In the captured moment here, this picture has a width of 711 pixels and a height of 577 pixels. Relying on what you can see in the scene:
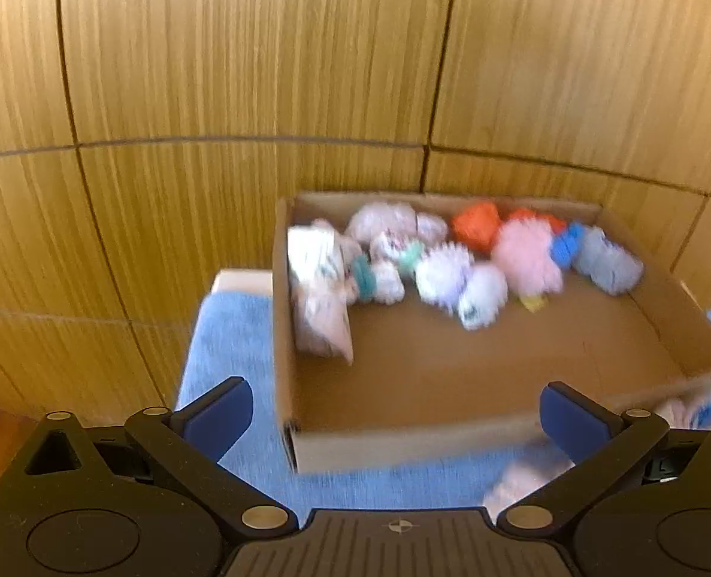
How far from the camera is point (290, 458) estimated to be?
210mm

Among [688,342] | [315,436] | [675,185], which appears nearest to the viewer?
[315,436]

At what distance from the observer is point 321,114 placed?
342mm

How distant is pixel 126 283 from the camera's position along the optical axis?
45.8cm

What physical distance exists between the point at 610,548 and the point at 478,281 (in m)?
0.259

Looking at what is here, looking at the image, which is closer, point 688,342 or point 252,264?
point 688,342

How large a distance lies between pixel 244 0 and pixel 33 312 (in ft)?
1.562

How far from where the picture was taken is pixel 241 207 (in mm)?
398

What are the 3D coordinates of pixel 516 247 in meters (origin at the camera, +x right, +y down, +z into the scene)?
(0.122, -0.031, 0.327)

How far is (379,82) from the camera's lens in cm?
32.3

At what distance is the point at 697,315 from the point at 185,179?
1.470 ft

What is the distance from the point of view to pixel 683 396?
0.235 m

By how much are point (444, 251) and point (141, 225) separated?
0.297m

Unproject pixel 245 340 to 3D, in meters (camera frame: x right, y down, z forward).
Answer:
(-0.075, 0.035, 0.295)

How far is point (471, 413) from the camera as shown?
0.258 meters

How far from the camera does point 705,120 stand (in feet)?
1.041

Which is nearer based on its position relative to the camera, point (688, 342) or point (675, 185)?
point (688, 342)

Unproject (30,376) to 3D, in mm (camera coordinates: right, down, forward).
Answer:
(-539, 143, 581)

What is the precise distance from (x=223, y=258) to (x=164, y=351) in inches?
7.28

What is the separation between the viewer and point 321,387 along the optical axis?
0.264 metres

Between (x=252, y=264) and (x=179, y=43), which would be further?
(x=252, y=264)

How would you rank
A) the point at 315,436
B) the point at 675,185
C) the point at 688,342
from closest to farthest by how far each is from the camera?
the point at 315,436 < the point at 688,342 < the point at 675,185

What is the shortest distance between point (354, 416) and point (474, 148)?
24.3cm
